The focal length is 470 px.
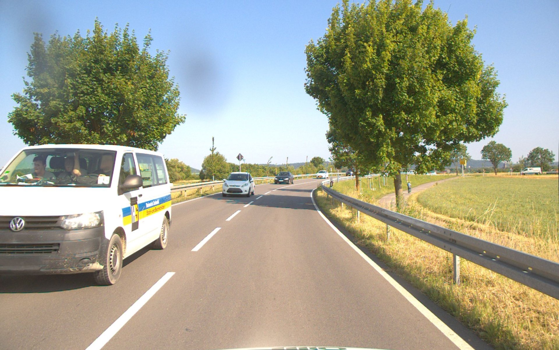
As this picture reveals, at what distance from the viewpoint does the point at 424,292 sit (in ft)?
20.4

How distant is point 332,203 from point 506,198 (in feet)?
93.7

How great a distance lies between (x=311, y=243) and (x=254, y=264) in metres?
2.62

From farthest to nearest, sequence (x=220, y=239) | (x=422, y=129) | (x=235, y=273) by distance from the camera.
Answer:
(x=422, y=129), (x=220, y=239), (x=235, y=273)

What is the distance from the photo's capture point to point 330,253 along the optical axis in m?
9.19

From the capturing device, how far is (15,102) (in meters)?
21.2

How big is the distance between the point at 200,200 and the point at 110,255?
697 inches

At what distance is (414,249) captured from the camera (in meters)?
9.16

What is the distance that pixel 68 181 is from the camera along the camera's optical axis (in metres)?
7.48

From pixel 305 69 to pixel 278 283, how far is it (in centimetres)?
1718

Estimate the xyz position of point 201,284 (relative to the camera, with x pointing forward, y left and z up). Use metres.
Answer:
(6.43, 1.12, -1.46)

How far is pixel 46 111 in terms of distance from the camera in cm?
2104

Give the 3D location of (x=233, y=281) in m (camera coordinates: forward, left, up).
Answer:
(6.62, 0.72, -1.47)

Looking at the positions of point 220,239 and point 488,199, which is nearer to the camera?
point 220,239

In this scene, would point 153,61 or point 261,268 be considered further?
point 153,61

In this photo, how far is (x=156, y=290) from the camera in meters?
6.12

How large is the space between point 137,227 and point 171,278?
1130mm

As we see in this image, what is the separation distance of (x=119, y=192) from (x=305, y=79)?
17012mm

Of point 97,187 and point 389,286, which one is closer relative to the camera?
point 389,286

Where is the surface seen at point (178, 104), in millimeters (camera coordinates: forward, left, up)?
(24608, 5513, 3376)

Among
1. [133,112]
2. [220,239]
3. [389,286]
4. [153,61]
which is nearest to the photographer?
[389,286]

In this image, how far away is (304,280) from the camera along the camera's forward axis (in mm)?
6817

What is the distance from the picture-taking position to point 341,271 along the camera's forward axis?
7.42m
